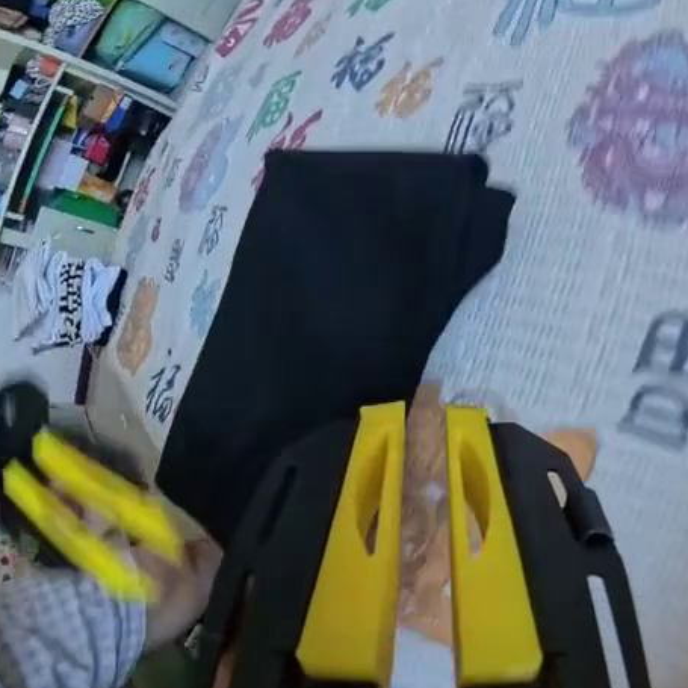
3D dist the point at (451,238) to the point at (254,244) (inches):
9.8
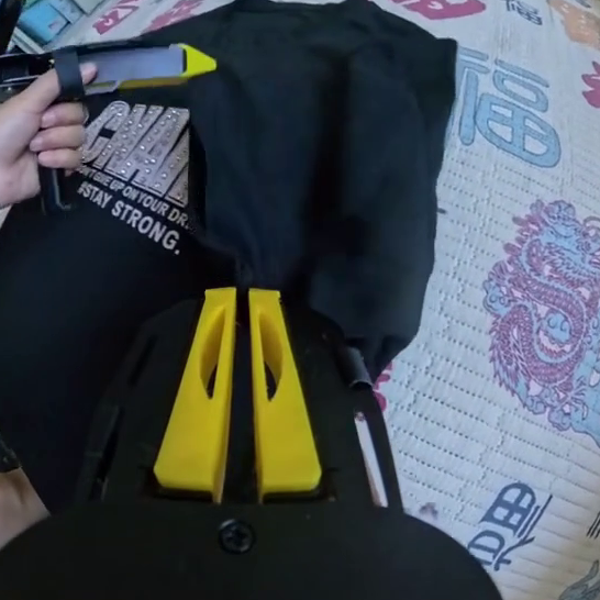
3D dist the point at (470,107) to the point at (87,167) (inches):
17.4
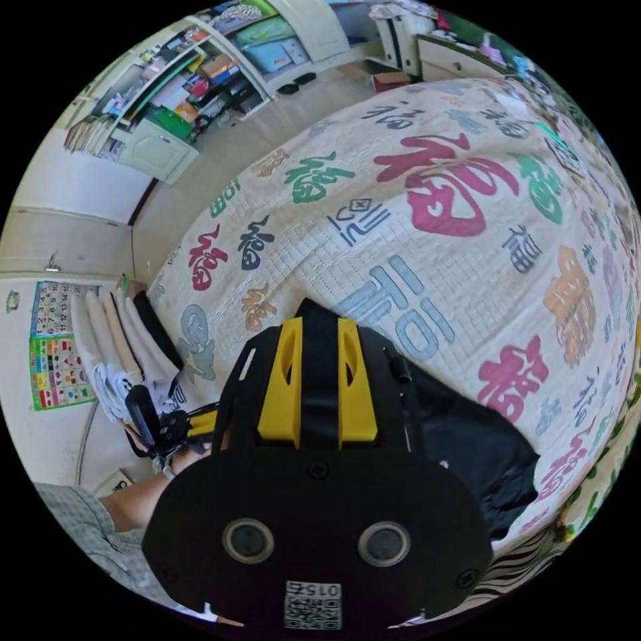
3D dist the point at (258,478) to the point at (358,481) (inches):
1.1
